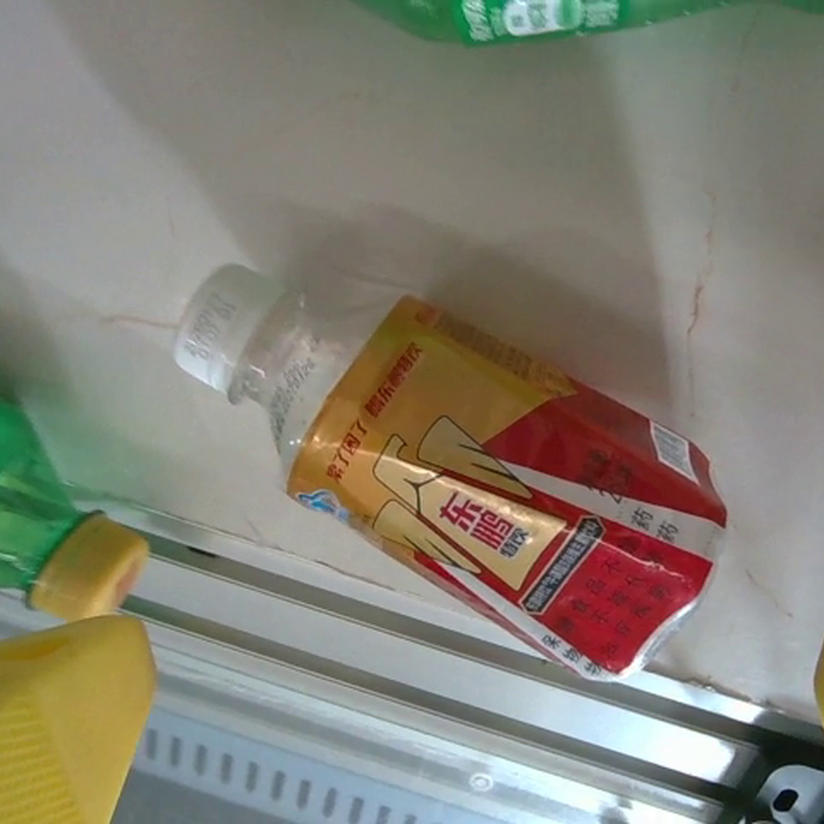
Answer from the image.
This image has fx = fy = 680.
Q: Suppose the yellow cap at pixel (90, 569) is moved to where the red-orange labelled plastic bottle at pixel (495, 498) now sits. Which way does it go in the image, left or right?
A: right
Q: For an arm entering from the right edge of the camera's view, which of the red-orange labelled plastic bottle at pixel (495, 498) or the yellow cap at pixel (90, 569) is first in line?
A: the red-orange labelled plastic bottle
